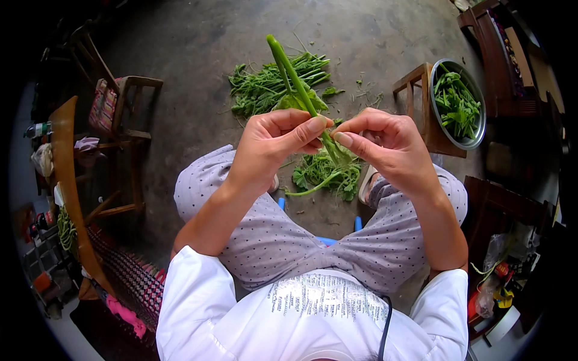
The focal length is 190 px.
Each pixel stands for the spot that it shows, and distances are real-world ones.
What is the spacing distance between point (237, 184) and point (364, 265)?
355 mm

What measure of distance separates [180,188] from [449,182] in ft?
1.63

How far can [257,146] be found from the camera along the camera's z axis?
0.579ft

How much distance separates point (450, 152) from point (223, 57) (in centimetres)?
94.4

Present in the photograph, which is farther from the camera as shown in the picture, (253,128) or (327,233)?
(327,233)

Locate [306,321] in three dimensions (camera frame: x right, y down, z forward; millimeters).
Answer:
(21, 194, 202)

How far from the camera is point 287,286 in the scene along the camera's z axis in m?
0.26

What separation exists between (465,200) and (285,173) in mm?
631

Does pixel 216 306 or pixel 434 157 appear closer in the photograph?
pixel 216 306

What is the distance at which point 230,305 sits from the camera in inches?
8.55

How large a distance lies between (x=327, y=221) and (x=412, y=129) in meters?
0.69

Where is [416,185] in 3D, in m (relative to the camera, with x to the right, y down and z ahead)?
(0.121, 0.005, 0.150)

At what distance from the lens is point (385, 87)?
25.23 inches

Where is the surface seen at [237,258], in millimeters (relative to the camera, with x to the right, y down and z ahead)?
(-112, 163, 352)

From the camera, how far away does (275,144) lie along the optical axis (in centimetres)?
17.4

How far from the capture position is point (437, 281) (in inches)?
8.05

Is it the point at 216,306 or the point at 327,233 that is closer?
the point at 216,306

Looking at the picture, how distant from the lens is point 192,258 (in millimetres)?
236

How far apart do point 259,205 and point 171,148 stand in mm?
667

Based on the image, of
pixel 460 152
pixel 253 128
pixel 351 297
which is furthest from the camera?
pixel 460 152

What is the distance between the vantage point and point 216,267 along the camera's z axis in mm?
263

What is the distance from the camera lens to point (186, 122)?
74.2 cm

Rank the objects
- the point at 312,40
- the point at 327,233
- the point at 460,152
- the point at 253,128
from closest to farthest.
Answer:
the point at 253,128, the point at 460,152, the point at 312,40, the point at 327,233
